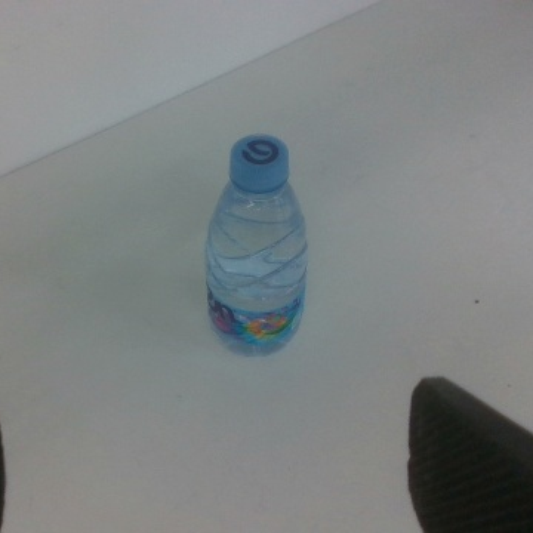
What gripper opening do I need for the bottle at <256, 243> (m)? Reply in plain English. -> The span of the bottle at <256, 243> from edge to edge is 0.060 meters.
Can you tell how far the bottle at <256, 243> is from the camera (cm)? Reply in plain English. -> The depth of the bottle at <256, 243> is 37.8 centimeters.
